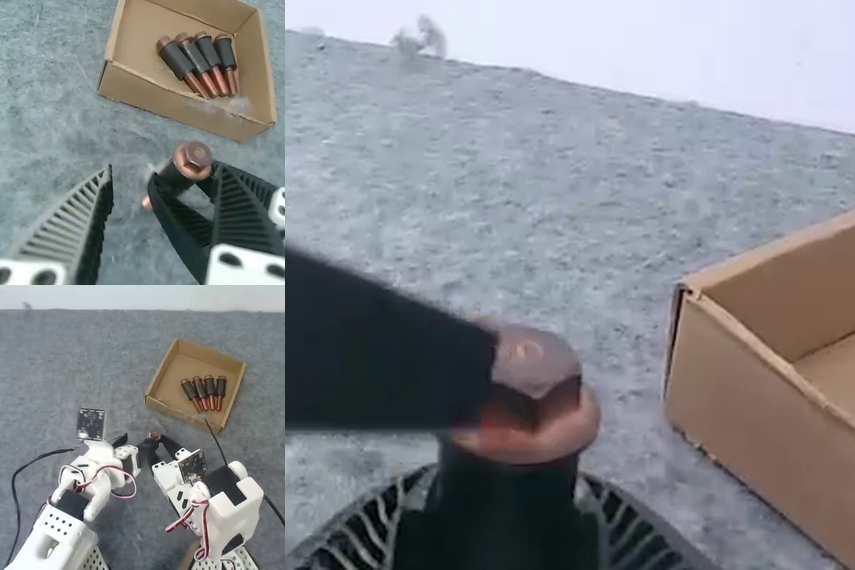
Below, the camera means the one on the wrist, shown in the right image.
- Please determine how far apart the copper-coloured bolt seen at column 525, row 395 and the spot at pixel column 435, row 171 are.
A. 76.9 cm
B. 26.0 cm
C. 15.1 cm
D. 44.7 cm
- B.
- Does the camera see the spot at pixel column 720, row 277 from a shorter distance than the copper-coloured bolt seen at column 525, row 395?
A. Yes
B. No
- B.
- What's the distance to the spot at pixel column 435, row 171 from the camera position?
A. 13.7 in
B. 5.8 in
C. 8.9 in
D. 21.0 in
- A.
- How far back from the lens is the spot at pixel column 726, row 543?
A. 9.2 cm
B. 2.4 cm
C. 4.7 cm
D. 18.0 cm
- D.
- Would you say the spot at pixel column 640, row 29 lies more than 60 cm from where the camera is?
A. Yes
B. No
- B.
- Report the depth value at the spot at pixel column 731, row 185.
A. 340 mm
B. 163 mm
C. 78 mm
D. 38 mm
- A.
